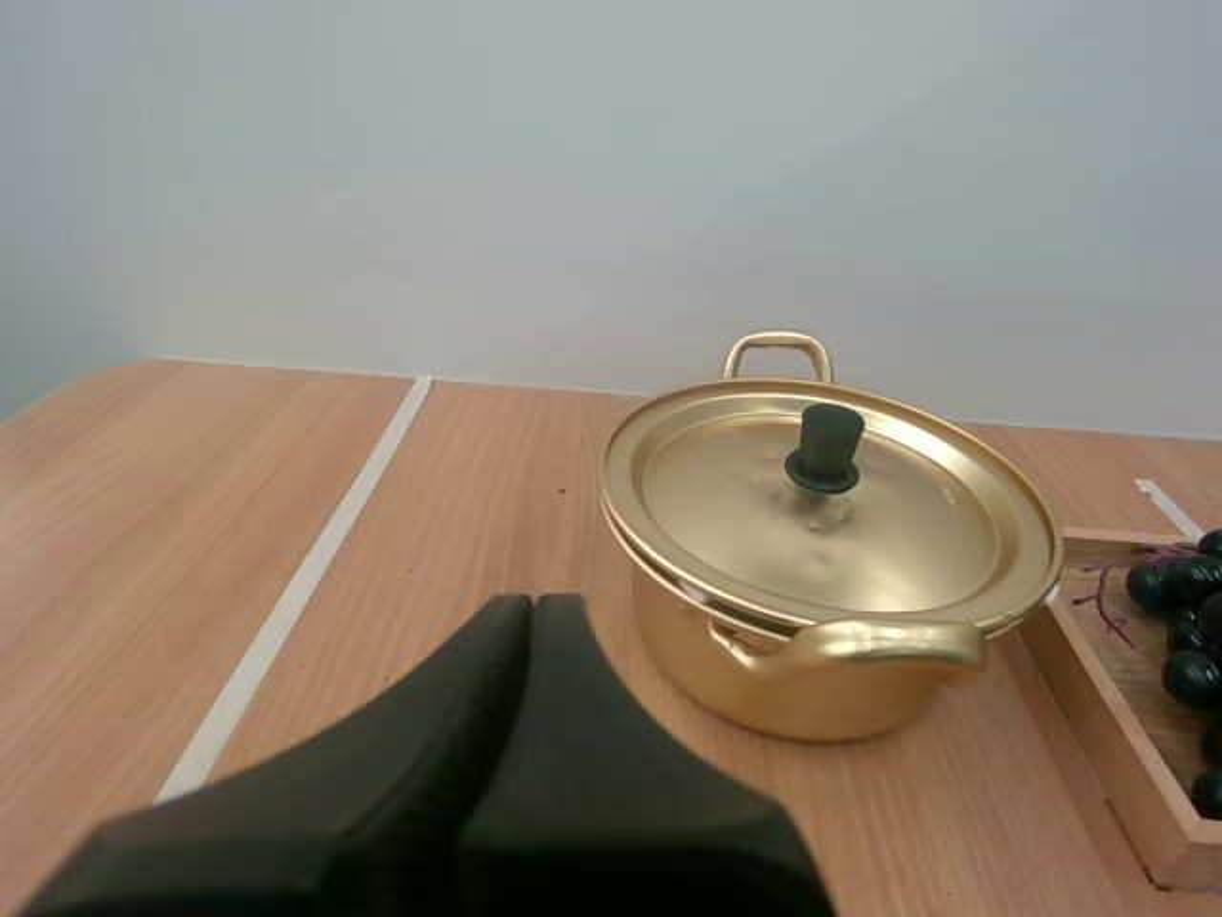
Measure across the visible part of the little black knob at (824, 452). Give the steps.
Actual span ≈ 3.3 cm
Edge pixels: (817, 492), (834, 405)
Span in the image = √((834 - 817)² + (492 - 405)²) = 89 px
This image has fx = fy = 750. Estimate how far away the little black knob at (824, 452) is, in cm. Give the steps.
Depth = focal length · actual span / span in the image = 750 · 3.3 / 89 = 27.8 cm
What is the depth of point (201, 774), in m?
0.25
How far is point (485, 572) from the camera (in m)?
0.35
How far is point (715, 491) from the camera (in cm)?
28.0
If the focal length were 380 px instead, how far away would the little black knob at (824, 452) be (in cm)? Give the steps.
Depth = focal length · actual span / span in the image = 380 · 3.3 / 89 = 14.1 cm
